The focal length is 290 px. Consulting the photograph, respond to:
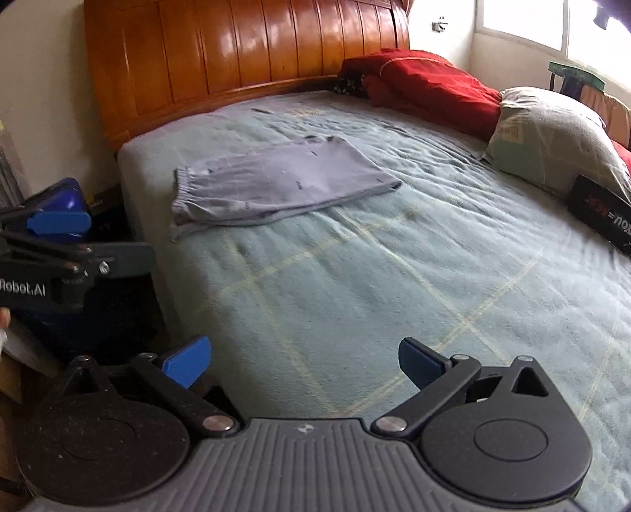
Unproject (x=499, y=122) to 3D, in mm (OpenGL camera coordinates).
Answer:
(507, 394, -581)

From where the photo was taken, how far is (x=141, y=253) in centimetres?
14.7

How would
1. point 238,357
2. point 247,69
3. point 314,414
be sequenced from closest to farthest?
1. point 314,414
2. point 238,357
3. point 247,69

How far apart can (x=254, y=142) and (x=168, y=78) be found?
0.498m

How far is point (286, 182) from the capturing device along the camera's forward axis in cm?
38.8

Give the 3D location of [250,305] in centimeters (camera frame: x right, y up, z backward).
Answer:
(-5.3, -3.1, -27.0)

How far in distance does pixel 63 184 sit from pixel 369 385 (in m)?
0.808

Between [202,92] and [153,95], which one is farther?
[202,92]

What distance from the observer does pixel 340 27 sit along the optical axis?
36.72 inches

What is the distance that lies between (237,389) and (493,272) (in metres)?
0.297

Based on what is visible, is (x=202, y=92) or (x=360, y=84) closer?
(x=202, y=92)

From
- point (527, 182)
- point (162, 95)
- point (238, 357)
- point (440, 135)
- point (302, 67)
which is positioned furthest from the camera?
point (302, 67)

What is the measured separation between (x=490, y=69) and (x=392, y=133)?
81.05 inches

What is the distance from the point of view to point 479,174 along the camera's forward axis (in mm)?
495

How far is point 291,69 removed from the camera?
0.938 metres

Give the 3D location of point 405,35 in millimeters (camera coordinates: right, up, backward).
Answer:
(519, 1249, -1118)

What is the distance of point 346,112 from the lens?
779 mm

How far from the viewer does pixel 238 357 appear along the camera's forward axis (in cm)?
23.7

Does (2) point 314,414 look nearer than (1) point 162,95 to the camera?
Yes

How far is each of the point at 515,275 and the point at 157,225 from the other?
0.481m

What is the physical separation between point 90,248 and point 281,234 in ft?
0.785

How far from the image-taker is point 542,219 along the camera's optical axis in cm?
38.9

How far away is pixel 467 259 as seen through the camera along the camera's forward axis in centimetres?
30.8
